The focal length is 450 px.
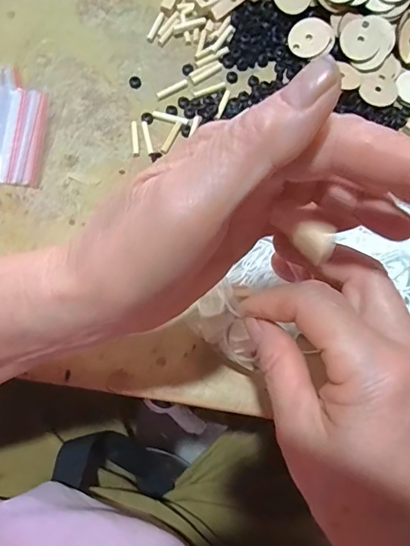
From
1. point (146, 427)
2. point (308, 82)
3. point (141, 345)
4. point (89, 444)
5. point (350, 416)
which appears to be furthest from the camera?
point (146, 427)

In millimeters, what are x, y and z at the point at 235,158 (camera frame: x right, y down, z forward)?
(9, -33, 136)

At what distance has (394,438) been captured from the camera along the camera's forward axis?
6.42 inches

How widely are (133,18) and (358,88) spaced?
212 mm

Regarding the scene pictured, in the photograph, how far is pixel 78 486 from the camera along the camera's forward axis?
14.61 inches

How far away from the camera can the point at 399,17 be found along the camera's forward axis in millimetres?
419

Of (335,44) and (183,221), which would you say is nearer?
(183,221)

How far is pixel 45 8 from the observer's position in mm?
422

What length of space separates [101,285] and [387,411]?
11.3 cm

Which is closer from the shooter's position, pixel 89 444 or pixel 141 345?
pixel 141 345

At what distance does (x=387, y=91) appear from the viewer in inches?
16.17

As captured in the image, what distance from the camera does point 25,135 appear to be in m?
0.373

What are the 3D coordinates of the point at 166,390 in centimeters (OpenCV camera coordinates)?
(-2.8, 8.7, 32.4)

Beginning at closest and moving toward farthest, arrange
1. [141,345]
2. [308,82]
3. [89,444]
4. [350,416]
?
[308,82], [350,416], [141,345], [89,444]

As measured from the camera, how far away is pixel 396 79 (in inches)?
16.60

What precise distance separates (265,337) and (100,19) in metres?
0.356

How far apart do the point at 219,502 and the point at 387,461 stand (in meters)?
0.338

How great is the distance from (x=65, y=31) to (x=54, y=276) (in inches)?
13.19

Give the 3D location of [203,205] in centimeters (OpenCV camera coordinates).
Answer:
(-0.1, -2.0, 13.9)

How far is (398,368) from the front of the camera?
6.55 inches

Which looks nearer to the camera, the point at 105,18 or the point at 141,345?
the point at 141,345

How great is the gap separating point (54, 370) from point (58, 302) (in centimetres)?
17.0

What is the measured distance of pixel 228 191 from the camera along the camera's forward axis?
138mm
